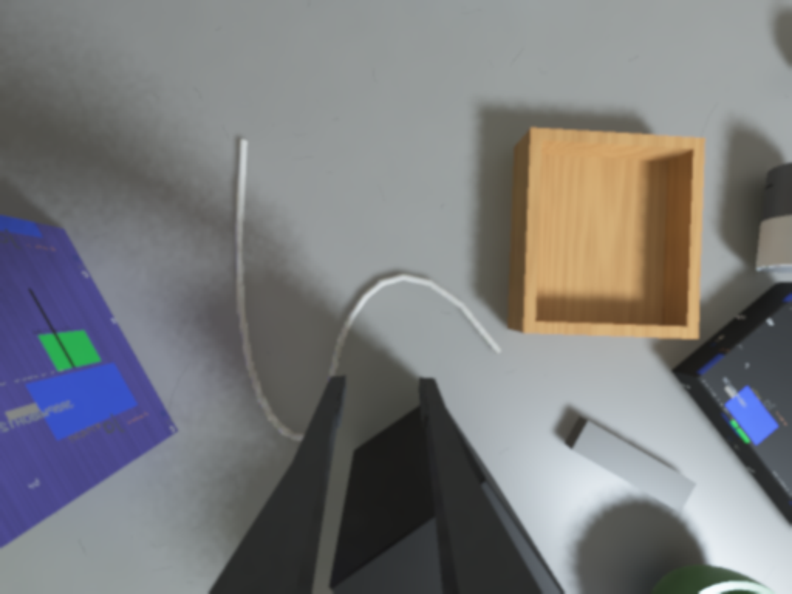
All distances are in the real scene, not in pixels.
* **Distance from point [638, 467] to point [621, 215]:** 6.0 inches
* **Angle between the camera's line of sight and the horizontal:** 88°
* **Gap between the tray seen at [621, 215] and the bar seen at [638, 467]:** 2.1 inches
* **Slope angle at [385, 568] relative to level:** 0°
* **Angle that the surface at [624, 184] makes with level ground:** 0°
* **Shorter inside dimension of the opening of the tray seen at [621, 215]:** 3.4 inches
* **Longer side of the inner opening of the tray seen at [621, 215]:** 3.9 inches
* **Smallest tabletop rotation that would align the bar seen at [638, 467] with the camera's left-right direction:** 30°
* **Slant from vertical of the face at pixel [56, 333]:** 0°
